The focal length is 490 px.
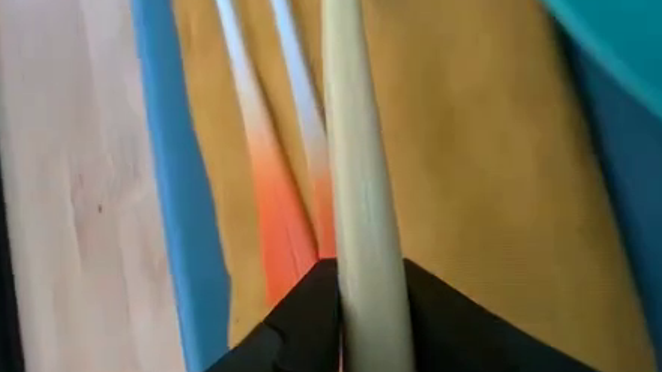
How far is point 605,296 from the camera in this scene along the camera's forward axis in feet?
0.306

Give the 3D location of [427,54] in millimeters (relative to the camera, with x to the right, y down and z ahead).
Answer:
(23, -32, 119)

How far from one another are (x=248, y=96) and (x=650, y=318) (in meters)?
0.120

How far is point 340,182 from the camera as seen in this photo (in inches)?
3.49

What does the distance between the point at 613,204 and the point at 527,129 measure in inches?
0.87

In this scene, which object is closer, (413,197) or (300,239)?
(413,197)

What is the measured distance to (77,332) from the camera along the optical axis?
0.882ft

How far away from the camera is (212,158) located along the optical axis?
0.170 meters

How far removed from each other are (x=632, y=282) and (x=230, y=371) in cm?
7.8

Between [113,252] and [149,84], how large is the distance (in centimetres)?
10.4

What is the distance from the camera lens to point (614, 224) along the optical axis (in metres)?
0.095

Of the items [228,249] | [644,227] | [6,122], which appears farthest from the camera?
[6,122]

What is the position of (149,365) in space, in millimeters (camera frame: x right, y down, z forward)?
(-83, 82, 218)

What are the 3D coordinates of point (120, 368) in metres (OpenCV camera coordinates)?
(-0.104, 0.090, 0.235)

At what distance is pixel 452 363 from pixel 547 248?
0.145ft

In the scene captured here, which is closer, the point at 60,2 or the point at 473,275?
the point at 473,275

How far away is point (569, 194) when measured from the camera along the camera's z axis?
0.320 feet

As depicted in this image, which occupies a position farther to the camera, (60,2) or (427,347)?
(60,2)

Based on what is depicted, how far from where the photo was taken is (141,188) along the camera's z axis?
0.723 ft

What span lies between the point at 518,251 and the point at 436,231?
0.020 metres

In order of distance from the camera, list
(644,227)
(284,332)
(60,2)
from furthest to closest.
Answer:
(60,2) → (644,227) → (284,332)

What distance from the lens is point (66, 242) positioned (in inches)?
10.84

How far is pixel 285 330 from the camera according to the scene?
0.234ft
